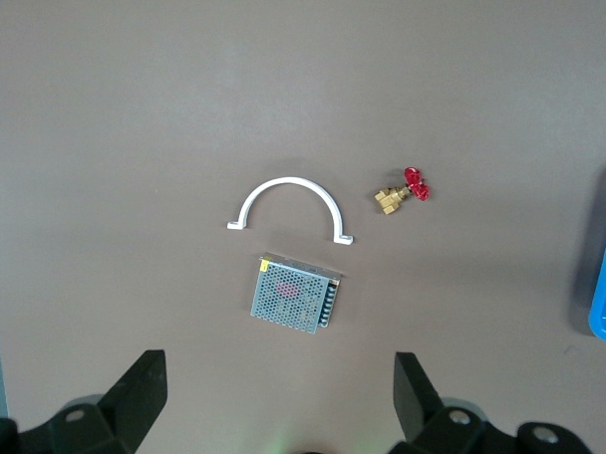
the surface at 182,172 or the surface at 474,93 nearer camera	the surface at 474,93
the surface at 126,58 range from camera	24.2 inches
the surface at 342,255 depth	24.4 inches
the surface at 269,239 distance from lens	25.0 inches
